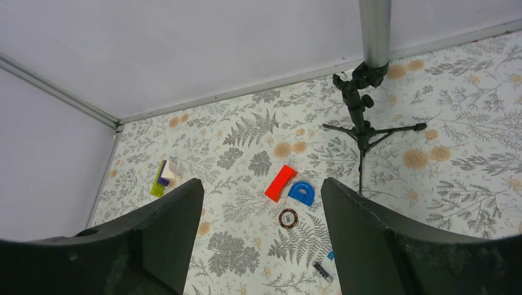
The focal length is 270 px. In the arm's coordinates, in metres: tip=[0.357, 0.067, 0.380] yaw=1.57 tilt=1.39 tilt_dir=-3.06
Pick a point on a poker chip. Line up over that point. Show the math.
Poker chip: pixel (289, 215)
Where the gripper would land: (359, 256)
Offset right in the image ≈ -0.122 m
Offset up in the image ≈ 0.084 m
Image right, in the arm's axes = (cos(yaw), sin(yaw)) = (cos(1.57), sin(1.57)) = (0.001, 1.000)
Image up, in the arm's axes = (-sin(yaw), cos(yaw)) = (-1.000, 0.001)
Move = offset right × image right + offset up × image up = -0.122 × (0.001, 1.000) + 0.084 × (-1.000, 0.001) = (-0.084, -0.122) m
Goal = tip + move = (0.357, 0.067) + (-0.084, -0.122) = (0.273, -0.055) m
Distance to move = √((-0.084)² + (-0.122)²) = 0.148 m
Already lined up (within 0.02 m)? 0.148 ≥ 0.02, so no
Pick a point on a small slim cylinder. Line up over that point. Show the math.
Small slim cylinder: pixel (379, 48)
Where the gripper would land: (359, 256)
Offset right in the image ≈ 0.092 m
Offset up in the image ≈ 0.209 m
Image right, in the arm's axes = (cos(yaw), sin(yaw)) = (cos(1.57), sin(1.57)) = (0.001, 1.000)
Image up, in the arm's axes = (-sin(yaw), cos(yaw)) = (-1.000, 0.001)
Move = offset right × image right + offset up × image up = 0.092 × (0.001, 1.000) + 0.209 × (-1.000, 0.001) = (-0.209, 0.092) m
Goal = tip + move = (0.357, 0.067) + (-0.209, 0.092) = (0.148, 0.159) m
Distance to move = √((-0.209)² + 0.092²) = 0.228 m
Already lined up (within 0.02 m)? 0.228 ≥ 0.02, so no
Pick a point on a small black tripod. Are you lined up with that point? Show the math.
Small black tripod: pixel (367, 76)
Where the gripper would land: (359, 256)
Offset right in the image ≈ 0.072 m
Offset up in the image ≈ 0.197 m
Image right, in the arm's axes = (cos(yaw), sin(yaw)) = (cos(1.57), sin(1.57)) = (0.001, 1.000)
Image up, in the arm's axes = (-sin(yaw), cos(yaw)) = (-1.000, 0.001)
Move = offset right × image right + offset up × image up = 0.072 × (0.001, 1.000) + 0.197 × (-1.000, 0.001) = (-0.197, 0.072) m
Goal = tip + move = (0.357, 0.067) + (-0.197, 0.072) = (0.160, 0.139) m
Distance to move = √((-0.197)² + 0.072²) = 0.210 m
Lined up (within 0.02 m)? 0.210 ≥ 0.02, so no
